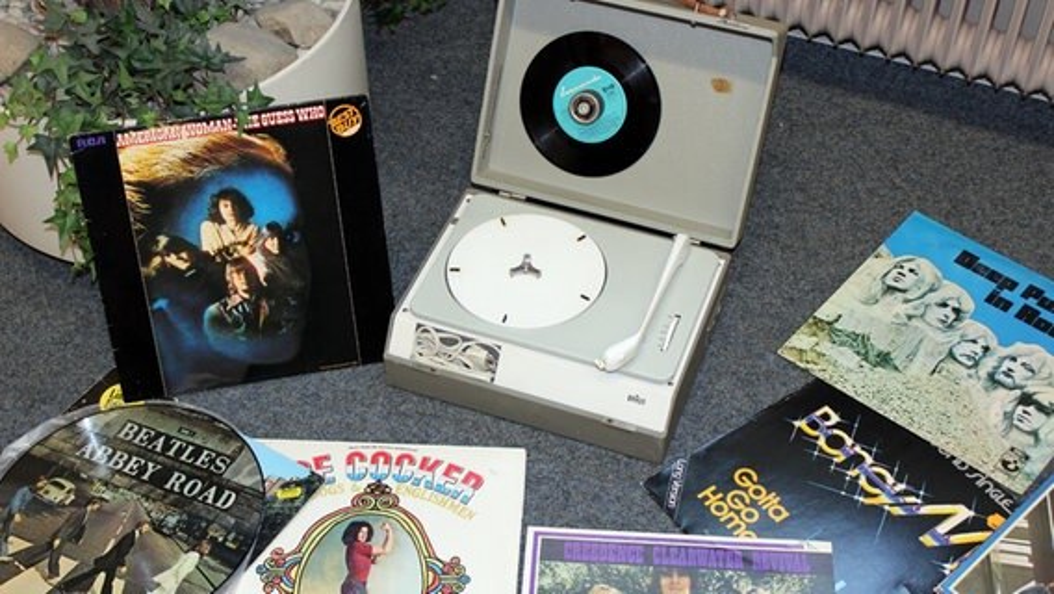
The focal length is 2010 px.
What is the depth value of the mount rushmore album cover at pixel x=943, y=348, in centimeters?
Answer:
About 223.7 centimeters from the camera.
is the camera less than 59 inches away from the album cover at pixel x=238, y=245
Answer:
No
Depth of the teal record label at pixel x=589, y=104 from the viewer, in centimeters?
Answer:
The teal record label at pixel x=589, y=104 sits about 219.2 centimeters away.
